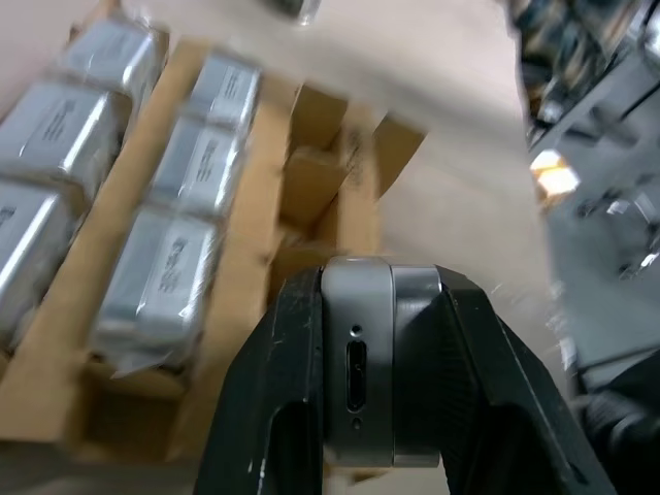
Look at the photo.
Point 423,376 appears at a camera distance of 7.5 centimetres.
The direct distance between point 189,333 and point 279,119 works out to 11.4 centimetres.
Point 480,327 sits 6.7 centimetres from the camera.
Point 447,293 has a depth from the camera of 7.7 centimetres.
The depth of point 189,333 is 10.7 centimetres.
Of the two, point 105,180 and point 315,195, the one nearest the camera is point 105,180.
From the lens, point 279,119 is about 18.6 centimetres away.
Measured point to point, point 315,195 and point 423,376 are 11.6 centimetres apart.
